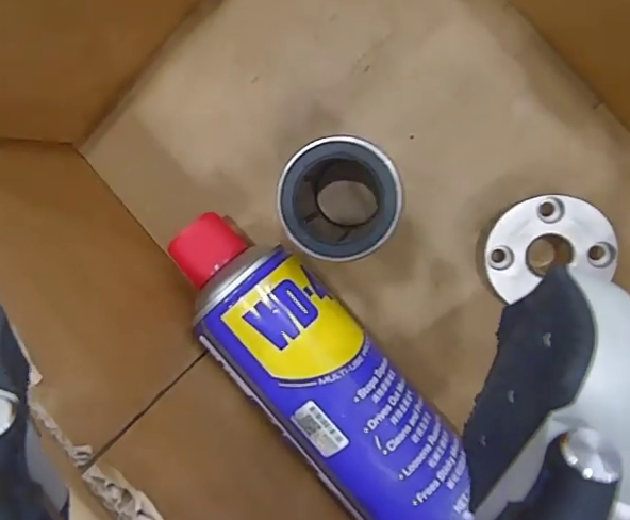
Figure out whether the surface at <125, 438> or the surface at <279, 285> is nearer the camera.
The surface at <125, 438>, it seems.
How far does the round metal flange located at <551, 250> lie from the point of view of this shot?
Around 10 inches.
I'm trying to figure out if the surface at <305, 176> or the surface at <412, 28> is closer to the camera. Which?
The surface at <305, 176> is in front.
